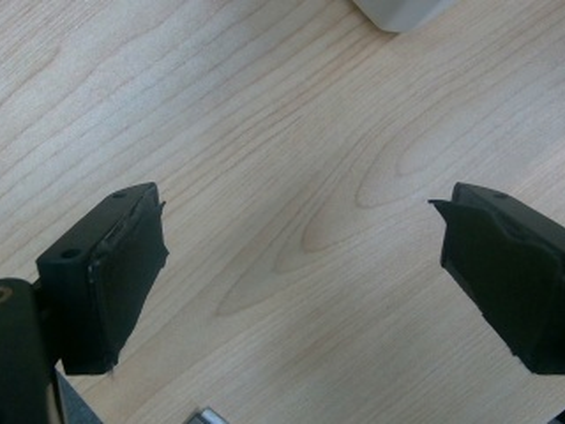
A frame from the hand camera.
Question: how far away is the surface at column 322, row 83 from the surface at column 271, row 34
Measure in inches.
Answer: About 1in

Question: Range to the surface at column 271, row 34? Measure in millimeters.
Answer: About 158mm

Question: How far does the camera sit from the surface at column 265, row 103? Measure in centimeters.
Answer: About 16cm

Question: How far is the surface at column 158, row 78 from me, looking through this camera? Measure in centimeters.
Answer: About 16cm

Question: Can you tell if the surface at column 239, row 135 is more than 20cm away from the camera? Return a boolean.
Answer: False

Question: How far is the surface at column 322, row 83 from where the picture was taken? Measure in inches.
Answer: About 6in

